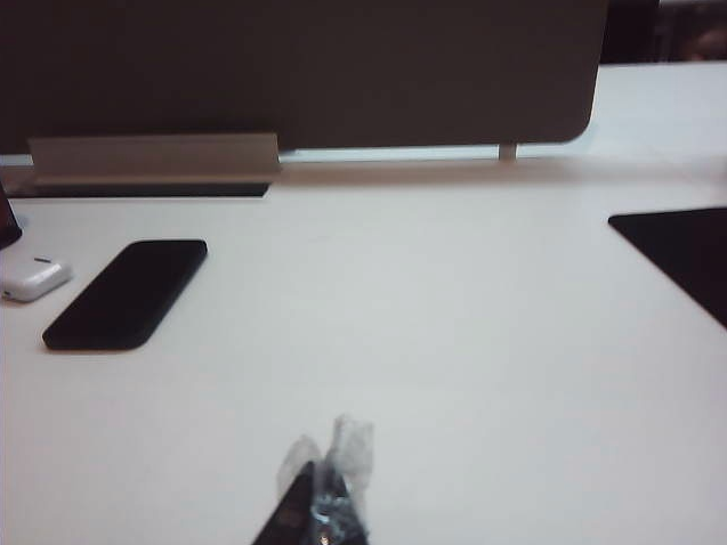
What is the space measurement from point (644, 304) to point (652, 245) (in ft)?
0.352

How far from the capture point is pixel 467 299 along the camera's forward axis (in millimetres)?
437

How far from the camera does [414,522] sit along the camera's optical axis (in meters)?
0.262

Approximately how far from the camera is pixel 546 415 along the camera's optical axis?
1.044 feet

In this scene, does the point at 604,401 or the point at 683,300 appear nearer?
the point at 604,401

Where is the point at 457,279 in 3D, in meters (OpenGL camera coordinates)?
(0.084, -0.007, -0.466)

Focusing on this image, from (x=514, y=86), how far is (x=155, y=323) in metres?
0.534

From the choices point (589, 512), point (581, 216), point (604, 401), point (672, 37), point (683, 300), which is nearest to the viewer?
point (589, 512)

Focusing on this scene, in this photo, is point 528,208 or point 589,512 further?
point 528,208

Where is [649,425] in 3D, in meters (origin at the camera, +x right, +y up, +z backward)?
(0.169, -0.091, -0.307)

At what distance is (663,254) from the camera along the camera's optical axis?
480mm

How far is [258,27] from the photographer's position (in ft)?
2.225

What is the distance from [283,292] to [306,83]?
0.370 m

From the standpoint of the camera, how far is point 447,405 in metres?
0.331

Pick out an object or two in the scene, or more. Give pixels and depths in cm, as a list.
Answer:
- dark mat [681, 253]: 47.8 cm

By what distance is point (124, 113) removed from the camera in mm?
762

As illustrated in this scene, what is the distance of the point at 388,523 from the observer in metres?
0.262

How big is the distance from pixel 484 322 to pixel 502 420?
10.4 centimetres
